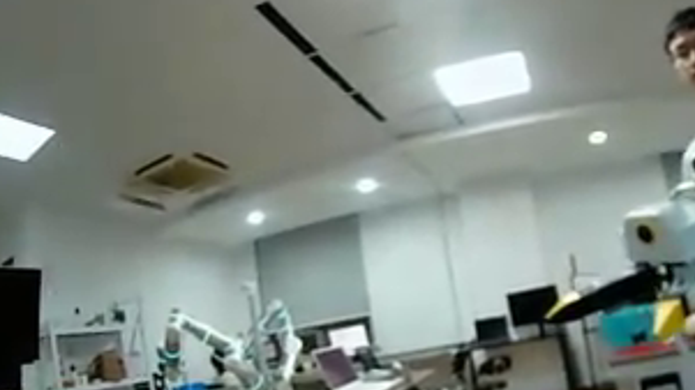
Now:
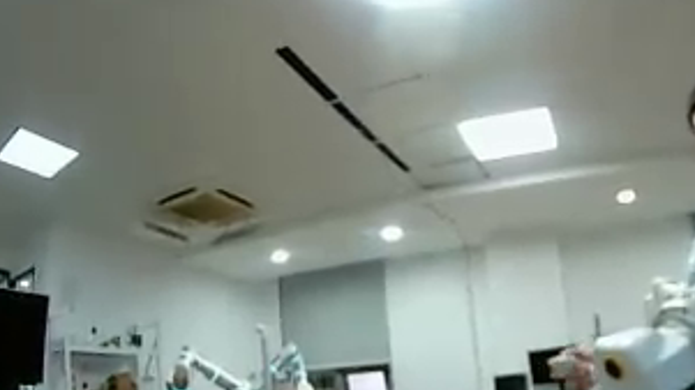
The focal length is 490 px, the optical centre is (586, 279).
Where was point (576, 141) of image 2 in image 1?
[549, 84]
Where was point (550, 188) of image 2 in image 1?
[523, 131]
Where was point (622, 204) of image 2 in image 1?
[593, 145]
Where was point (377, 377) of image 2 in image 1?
[358, 331]
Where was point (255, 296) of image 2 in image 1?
[232, 261]
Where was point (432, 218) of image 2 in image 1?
[407, 167]
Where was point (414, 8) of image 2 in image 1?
out of view
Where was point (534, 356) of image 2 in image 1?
[513, 298]
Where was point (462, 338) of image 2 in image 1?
[440, 286]
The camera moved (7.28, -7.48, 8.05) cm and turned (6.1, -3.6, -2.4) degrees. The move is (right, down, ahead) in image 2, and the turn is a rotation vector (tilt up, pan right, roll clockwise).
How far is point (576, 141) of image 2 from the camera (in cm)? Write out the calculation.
Same point in image 1: (549, 84)
Lens distortion: too large to triangulate
Estimated depth ~ 353.5 cm
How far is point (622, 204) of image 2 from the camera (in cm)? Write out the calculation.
Same point in image 1: (593, 145)
Lens distortion: small
Without the rotation = (593, 145) rotated by (-6.1, 3.6, 2.4) degrees = (628, 200)
Shift in x = 628 - 622 = 6 px, too small to triangulate
Estimated depth ~ 479.0 cm
